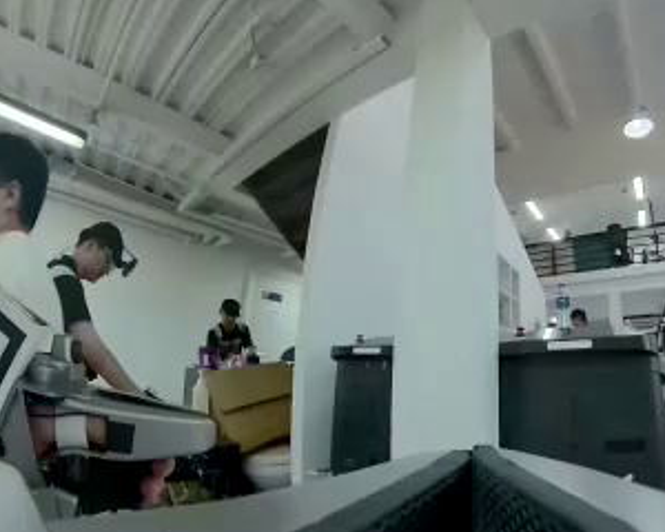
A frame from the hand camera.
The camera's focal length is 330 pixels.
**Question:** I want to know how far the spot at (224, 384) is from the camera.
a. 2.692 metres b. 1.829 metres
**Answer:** b

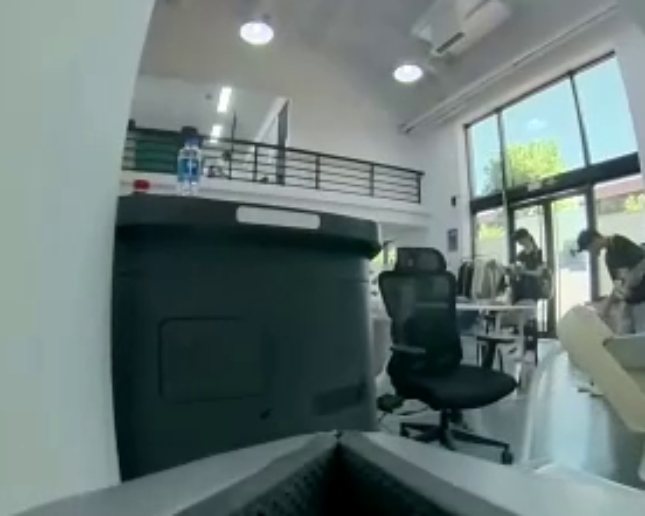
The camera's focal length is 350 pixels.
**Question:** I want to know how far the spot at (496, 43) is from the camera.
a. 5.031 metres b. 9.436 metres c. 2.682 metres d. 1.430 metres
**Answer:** a

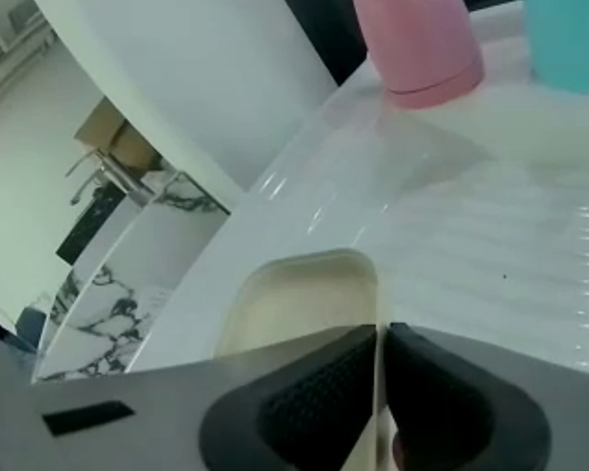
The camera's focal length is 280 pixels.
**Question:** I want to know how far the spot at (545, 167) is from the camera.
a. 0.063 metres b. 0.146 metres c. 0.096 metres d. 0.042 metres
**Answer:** c

